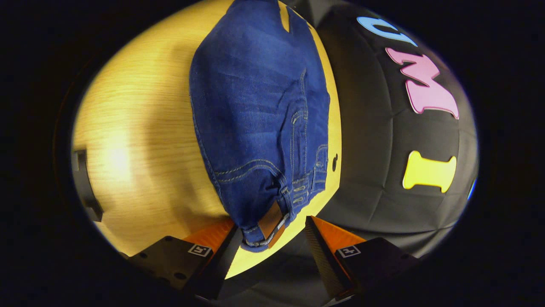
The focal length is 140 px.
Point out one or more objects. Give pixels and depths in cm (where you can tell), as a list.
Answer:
- waistband [266, 232]
- jeans [259, 111]
- black cloth wall [383, 171]: 39.9 cm

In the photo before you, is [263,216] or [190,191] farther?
[263,216]

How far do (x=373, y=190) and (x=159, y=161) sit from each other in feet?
2.100

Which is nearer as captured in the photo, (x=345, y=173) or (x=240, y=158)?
(x=240, y=158)

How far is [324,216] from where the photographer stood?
0.639 metres

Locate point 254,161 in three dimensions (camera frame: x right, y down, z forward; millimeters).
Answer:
(-18, 5, 126)

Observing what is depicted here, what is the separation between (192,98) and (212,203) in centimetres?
10.3

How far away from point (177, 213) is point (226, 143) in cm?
8.2

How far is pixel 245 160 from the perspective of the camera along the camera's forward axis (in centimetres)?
11.9

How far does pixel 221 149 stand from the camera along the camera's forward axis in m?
0.105

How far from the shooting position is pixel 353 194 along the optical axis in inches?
20.19

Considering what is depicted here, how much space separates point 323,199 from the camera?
1.304 feet

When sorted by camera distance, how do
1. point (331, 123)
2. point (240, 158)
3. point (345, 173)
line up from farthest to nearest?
point (345, 173) → point (331, 123) → point (240, 158)

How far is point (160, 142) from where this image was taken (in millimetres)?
74

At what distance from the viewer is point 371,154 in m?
0.431

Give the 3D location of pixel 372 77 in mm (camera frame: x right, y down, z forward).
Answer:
(390, -351, 336)

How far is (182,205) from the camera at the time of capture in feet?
0.291

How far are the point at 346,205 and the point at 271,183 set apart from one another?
57.5cm
